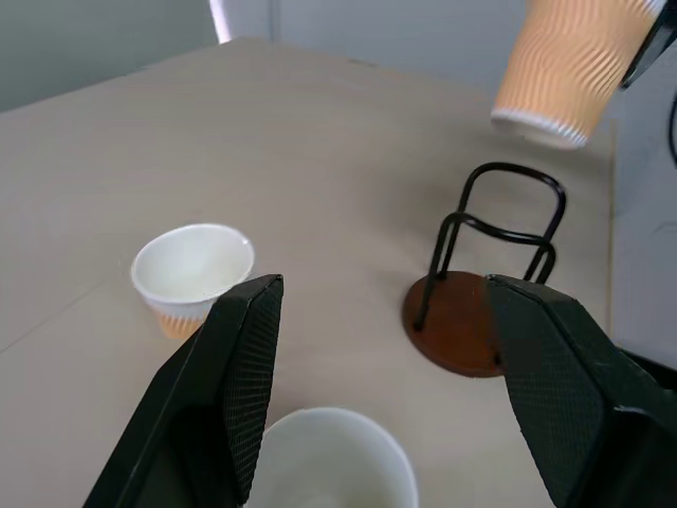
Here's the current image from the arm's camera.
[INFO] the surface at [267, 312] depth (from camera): 8.9 cm
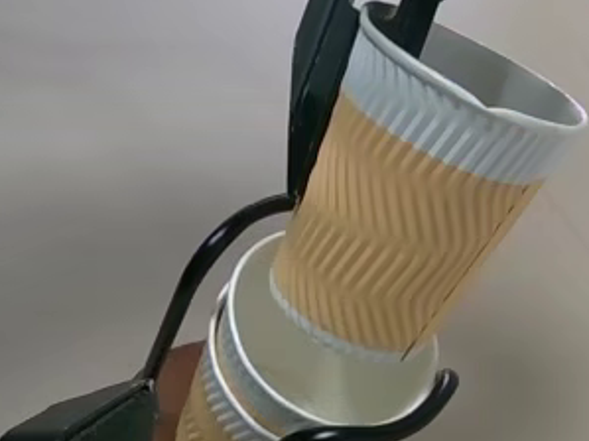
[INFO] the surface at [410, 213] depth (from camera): 19.5 cm
